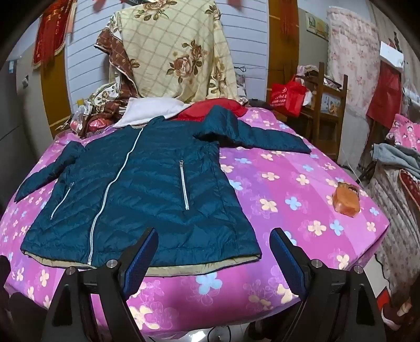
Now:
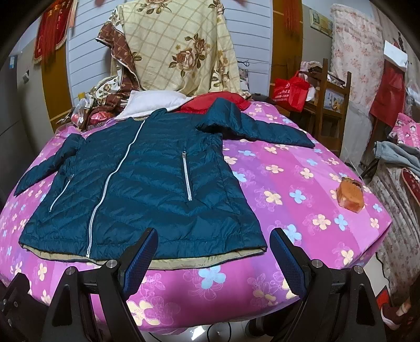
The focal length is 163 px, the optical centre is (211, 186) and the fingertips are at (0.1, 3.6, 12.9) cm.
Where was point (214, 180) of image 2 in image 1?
[211, 189]
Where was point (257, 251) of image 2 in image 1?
[252, 258]
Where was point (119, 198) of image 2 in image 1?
[118, 207]
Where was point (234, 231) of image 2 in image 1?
[229, 239]
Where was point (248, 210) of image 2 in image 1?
[244, 218]
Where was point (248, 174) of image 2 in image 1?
[245, 182]
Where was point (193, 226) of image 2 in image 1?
[190, 235]
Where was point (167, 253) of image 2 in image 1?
[166, 260]
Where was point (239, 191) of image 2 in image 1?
[235, 200]
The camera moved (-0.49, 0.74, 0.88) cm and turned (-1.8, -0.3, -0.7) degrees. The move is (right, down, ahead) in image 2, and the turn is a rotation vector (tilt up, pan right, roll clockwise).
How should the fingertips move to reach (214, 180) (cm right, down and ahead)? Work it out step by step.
Same point in image 1: (211, 189)
Lens distortion: small
Without the rotation = (211, 189) rotated by (1.8, 0.3, 0.7) degrees = (212, 184)
Shift in y = 184 - 180 = 4 px, too small to triangulate
Depth by eye ~ 31.1 cm
Right of the camera = (x - centre x) * depth / focal length = (214 - 211) * 31.1 / 163 = 0.6 cm
Down from the camera = (y - centre y) * depth / focal length = (180 - 186) * 31.1 / 163 = -1.1 cm
From the fingertips = (right, down, depth) - fingertips = (0.6, -1.1, 31.1) - (0.1, 3.6, 12.9) = (0.5, -4.7, 18.2) cm
Between the fingers? no
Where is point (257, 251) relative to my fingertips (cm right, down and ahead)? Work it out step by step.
Same point in image 1: (252, 258)
Lens distortion: small
Without the rotation = (252, 258) rotated by (1.8, 0.3, 0.7) degrees = (252, 253)
Shift in x = 252 - 257 = -5 px, too small to triangulate
Depth by eye ~ 21.3 cm
Right of the camera ~ 6.6 cm
Down from the camera ~ 9.3 cm
From the fingertips = (right, down, depth) - fingertips = (6.6, 9.3, 21.3) - (0.1, 3.6, 12.9) = (6.5, 5.7, 8.4) cm
Between the fingers? no
